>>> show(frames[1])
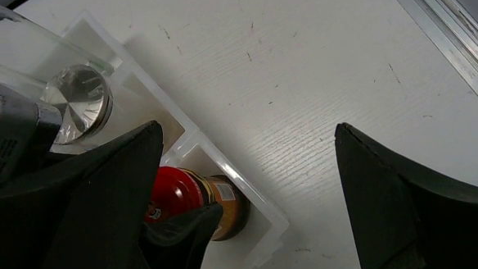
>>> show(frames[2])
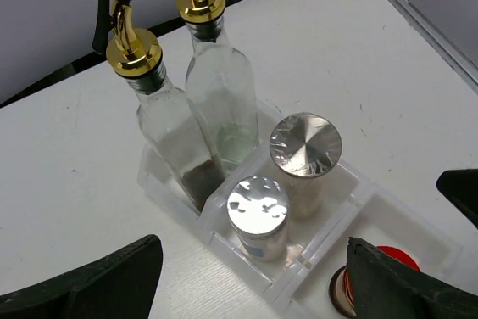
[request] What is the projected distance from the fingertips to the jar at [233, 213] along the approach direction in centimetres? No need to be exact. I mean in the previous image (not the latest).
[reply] 2 cm.
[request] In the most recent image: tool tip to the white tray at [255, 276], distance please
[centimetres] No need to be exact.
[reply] 25 cm.
